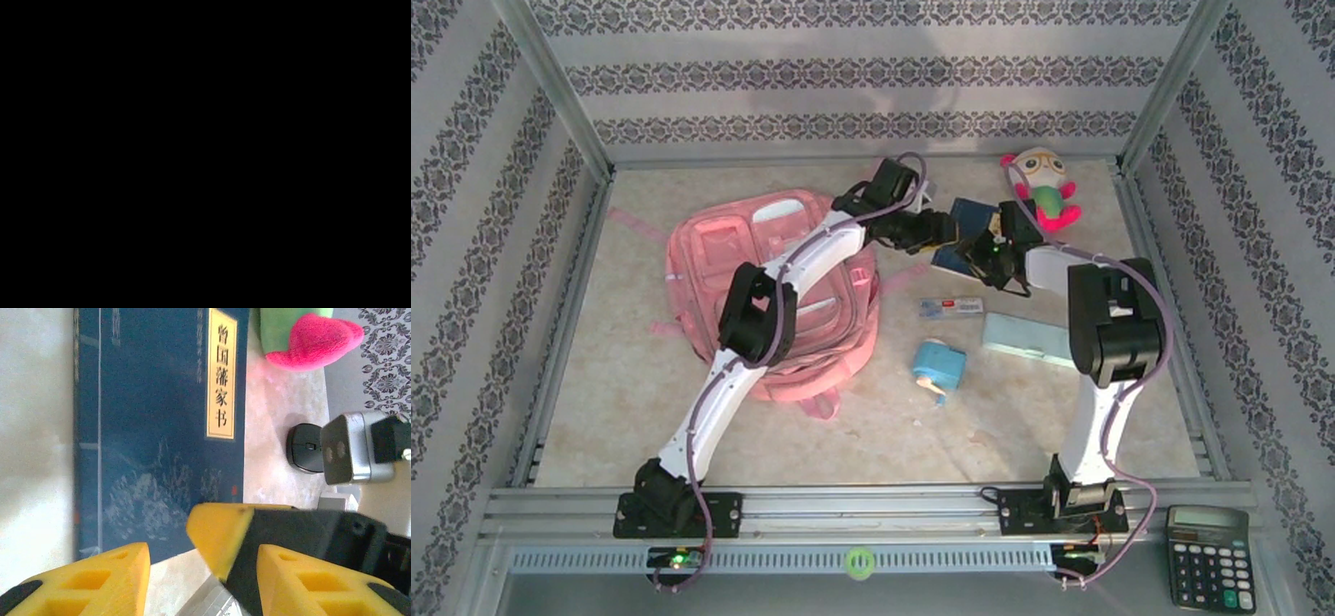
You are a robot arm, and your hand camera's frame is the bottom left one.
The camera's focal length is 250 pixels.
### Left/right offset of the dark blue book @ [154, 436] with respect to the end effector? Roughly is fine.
left: 3 cm

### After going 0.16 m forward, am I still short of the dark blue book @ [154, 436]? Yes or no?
no

